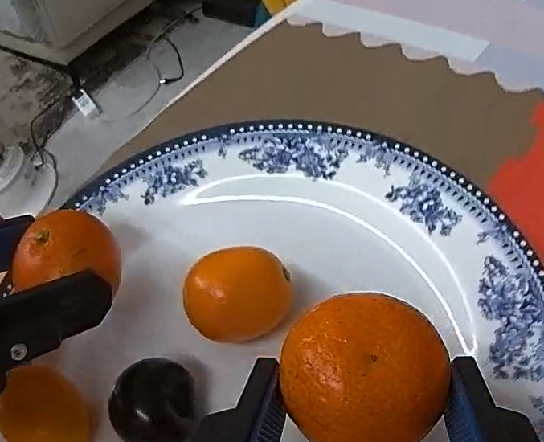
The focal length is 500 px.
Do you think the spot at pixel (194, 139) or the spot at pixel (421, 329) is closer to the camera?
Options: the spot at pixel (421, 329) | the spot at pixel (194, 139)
the spot at pixel (421, 329)

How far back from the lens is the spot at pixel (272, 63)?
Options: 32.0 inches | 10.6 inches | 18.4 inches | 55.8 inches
10.6 inches

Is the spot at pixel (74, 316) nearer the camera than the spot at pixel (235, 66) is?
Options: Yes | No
Yes

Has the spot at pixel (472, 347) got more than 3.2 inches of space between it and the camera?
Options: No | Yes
Yes

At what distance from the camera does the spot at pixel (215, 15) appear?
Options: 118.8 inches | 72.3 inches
72.3 inches

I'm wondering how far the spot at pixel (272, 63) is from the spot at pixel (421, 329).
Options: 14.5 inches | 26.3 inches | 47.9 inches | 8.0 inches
8.0 inches

